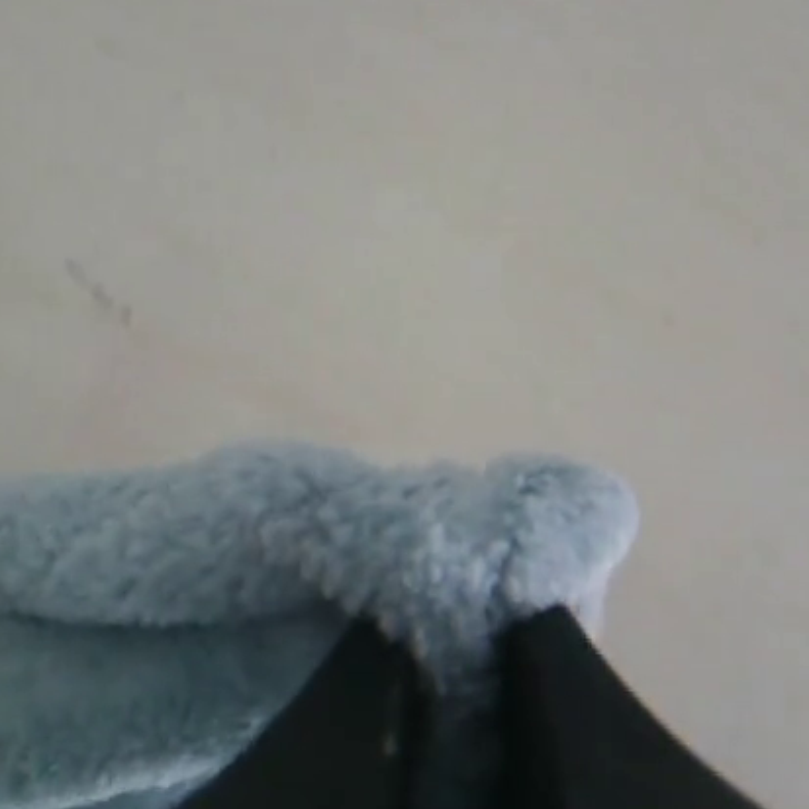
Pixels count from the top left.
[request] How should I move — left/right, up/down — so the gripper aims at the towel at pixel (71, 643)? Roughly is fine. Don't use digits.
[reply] Left two inches, then down one inch.
